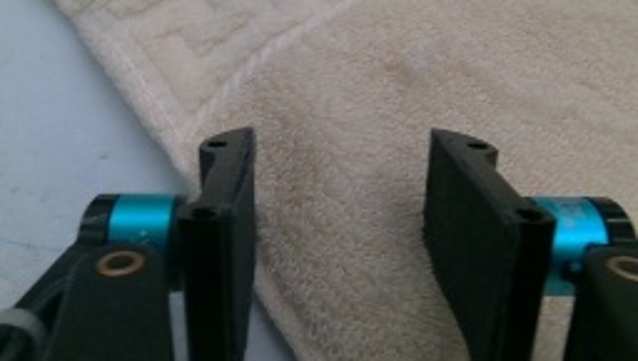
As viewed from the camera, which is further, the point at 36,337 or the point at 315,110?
the point at 315,110

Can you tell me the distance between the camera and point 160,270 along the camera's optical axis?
6.8cm

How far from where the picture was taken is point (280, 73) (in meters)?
0.127

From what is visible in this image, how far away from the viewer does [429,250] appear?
0.107m

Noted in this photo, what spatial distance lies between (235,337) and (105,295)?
0.79 inches

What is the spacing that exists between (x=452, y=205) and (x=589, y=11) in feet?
0.280

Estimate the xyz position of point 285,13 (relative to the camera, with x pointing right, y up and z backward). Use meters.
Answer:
(-0.009, 0.042, -0.135)

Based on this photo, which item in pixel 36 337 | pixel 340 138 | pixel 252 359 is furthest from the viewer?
pixel 340 138

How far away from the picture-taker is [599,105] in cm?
12.6

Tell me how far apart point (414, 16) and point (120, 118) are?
76 millimetres

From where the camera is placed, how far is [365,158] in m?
0.118

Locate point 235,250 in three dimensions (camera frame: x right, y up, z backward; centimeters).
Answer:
(-1.1, -0.9, -7.3)

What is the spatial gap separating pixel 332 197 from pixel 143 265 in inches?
2.07

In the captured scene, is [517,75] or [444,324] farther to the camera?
[517,75]

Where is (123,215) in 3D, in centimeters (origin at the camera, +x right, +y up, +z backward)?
(-2.9, -0.5, -8.0)

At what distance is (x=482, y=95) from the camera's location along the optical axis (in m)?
0.126

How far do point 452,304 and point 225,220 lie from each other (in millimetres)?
43

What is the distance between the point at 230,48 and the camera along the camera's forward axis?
130 millimetres

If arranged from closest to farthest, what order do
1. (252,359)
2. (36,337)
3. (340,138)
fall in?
(36,337), (252,359), (340,138)

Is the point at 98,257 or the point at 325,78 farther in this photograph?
the point at 325,78

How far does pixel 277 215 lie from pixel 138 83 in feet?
0.155

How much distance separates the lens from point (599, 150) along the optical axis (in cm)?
12.1

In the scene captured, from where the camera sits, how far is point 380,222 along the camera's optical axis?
4.42 inches
